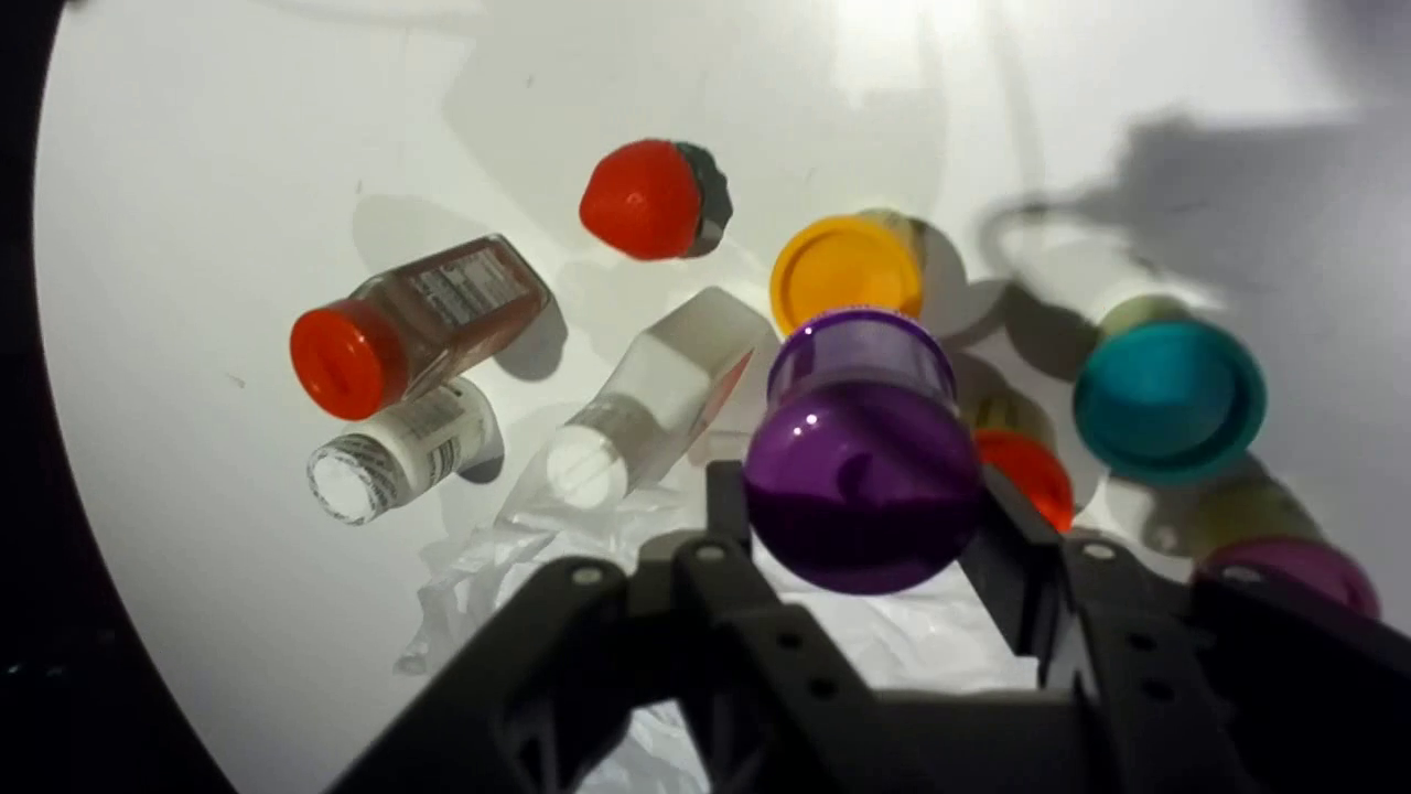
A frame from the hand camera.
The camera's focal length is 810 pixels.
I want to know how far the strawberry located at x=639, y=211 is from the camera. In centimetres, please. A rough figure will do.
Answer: Around 30 centimetres.
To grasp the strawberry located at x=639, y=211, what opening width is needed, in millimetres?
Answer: Close to 45 millimetres.
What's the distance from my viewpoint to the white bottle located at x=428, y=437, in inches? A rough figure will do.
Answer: That's 15 inches.
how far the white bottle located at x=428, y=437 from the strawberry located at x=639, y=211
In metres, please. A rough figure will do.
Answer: My estimate is 0.16 metres.
